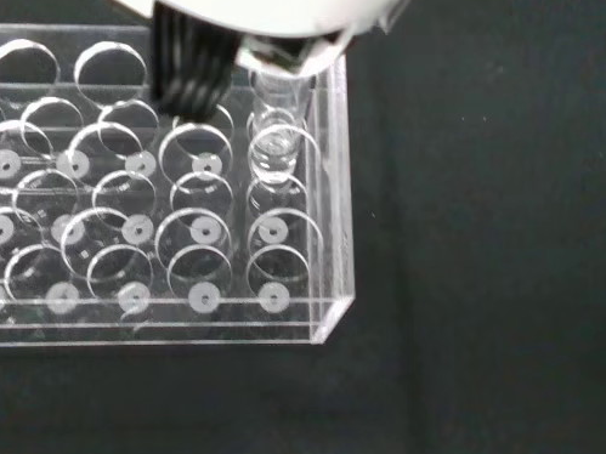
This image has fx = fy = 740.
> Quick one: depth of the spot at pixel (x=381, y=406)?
From the viewpoint of this photo, the spot at pixel (x=381, y=406) is 254 millimetres away.
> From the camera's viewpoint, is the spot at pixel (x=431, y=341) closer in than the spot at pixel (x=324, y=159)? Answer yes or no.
No.
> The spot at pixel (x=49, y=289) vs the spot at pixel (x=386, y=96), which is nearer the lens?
Of the spot at pixel (x=49, y=289) and the spot at pixel (x=386, y=96), the one in front from the camera's view is the spot at pixel (x=49, y=289).
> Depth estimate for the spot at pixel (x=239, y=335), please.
Measured from the camera, the spot at pixel (x=239, y=335) is 256 millimetres away.
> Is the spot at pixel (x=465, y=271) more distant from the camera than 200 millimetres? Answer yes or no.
Yes.
